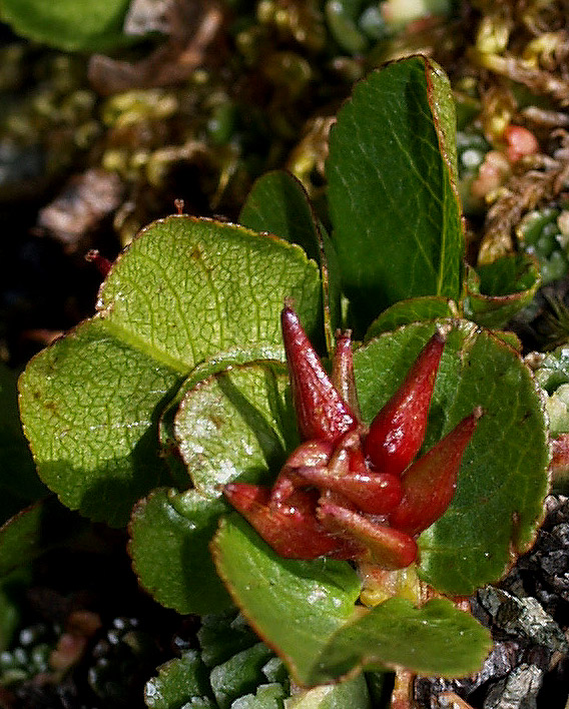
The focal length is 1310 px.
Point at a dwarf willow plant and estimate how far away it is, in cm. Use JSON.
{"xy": [236, 408], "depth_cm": 6.3}
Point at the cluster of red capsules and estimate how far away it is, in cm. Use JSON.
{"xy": [355, 464], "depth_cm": 5.9}
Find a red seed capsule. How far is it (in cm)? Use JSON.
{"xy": [405, 414], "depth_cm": 5.9}
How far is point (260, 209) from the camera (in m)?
0.07
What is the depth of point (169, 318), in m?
0.07
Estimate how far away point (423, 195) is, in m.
0.07
